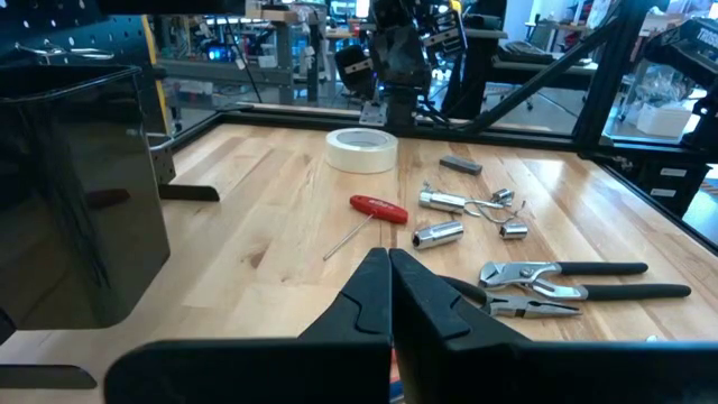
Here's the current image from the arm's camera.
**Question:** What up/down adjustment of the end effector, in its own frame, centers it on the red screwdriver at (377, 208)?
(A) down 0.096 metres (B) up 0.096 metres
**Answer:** A

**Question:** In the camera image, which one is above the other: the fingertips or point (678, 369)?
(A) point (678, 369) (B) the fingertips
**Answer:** B

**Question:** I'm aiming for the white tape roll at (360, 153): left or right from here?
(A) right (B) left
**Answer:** B

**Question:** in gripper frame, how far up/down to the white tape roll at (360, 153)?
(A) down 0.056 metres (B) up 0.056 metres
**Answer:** A

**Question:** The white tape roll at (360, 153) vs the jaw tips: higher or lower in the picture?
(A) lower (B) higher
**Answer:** B

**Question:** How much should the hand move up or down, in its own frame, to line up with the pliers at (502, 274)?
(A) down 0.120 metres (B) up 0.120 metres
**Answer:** A

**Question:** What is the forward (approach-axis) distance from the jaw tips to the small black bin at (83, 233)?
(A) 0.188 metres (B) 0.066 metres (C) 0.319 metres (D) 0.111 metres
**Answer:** B

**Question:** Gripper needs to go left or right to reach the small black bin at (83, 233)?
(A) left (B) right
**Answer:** A

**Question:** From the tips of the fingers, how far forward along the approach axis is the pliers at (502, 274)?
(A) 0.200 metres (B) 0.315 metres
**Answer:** A

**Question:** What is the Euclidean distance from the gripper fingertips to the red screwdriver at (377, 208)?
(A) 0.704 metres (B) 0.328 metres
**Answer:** B

